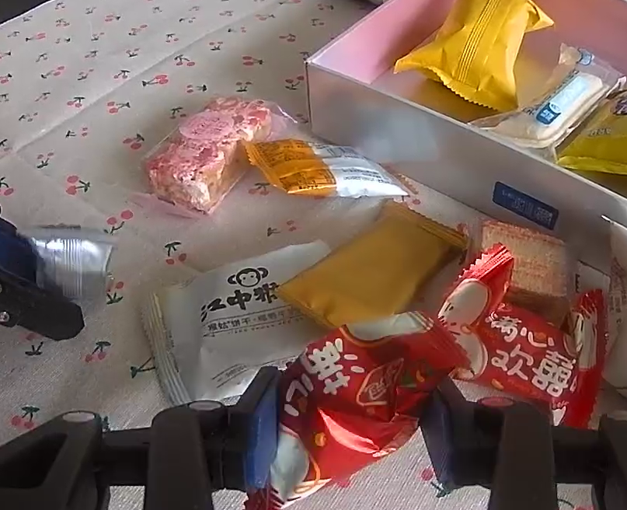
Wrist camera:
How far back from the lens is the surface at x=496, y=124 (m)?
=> It's about 0.275 m away.
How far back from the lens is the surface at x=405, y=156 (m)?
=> It's about 0.276 m away.
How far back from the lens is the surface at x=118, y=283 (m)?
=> It's about 0.240 m away.
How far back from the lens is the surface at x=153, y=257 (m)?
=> It's about 0.251 m away.
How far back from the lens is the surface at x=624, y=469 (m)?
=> It's about 0.068 m away.
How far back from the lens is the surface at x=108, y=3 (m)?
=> It's about 0.456 m away.
